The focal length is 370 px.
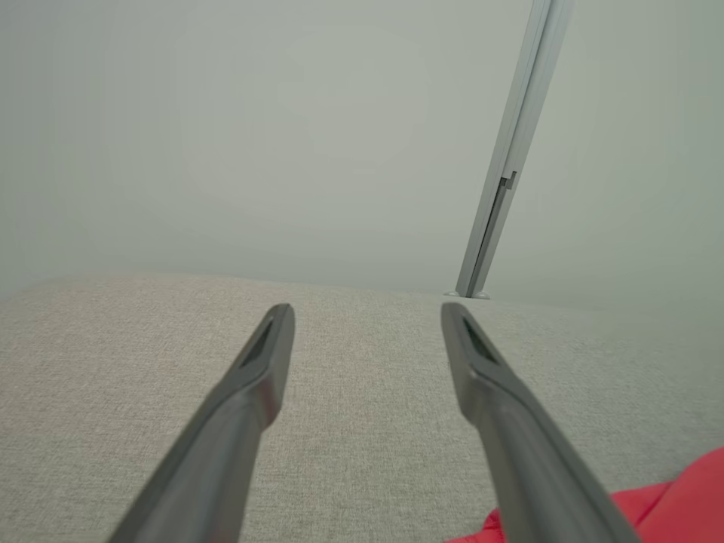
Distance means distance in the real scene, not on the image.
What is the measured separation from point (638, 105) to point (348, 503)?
2.372 feet

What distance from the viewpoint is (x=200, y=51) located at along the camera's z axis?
539 mm

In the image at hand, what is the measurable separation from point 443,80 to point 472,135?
102 millimetres

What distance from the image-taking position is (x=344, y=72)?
56.2cm

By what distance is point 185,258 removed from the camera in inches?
27.41

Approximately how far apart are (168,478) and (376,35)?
0.612 m

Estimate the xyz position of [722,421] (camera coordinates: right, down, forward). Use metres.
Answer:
(0.313, 0.131, 0.302)

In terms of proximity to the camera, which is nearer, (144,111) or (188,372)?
(188,372)

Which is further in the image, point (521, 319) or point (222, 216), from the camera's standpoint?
point (222, 216)

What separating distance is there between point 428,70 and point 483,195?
0.236 m

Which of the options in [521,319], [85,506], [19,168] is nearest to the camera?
[85,506]

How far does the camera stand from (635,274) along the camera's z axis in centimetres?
74.5

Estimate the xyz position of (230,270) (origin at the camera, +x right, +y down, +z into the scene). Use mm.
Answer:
(-248, -2, 711)

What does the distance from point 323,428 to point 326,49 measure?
52.6 cm

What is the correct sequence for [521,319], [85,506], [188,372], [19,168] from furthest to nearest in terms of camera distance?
[19,168] > [521,319] > [188,372] > [85,506]

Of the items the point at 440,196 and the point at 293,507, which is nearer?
the point at 293,507

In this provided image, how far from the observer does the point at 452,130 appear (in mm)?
609

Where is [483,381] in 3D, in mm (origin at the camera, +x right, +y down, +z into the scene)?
(25, 22, 75)

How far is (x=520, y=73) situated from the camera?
560 millimetres

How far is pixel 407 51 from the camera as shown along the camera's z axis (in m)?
0.548

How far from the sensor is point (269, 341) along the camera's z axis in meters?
0.089

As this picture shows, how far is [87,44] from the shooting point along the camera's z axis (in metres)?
0.524

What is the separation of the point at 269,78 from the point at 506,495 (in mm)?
623
